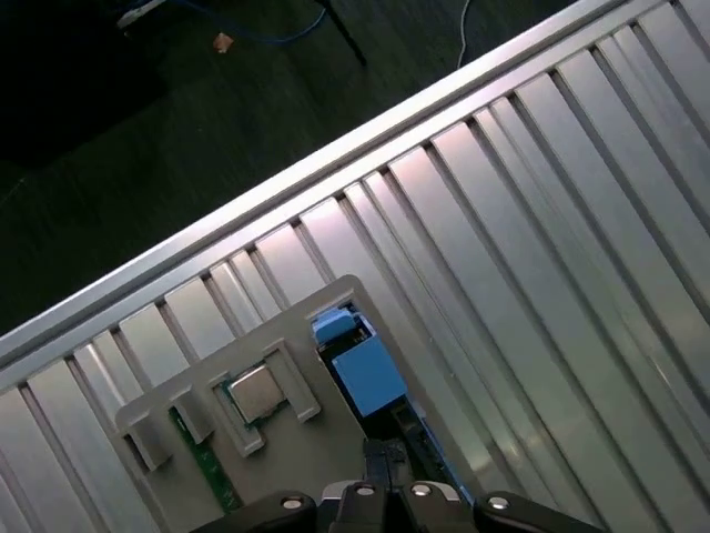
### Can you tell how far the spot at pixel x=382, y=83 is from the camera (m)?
Close to 1.151 m.

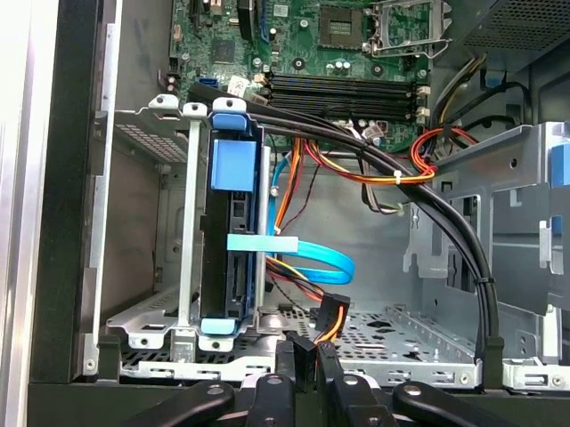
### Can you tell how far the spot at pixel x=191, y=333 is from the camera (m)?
Close to 0.181 m.

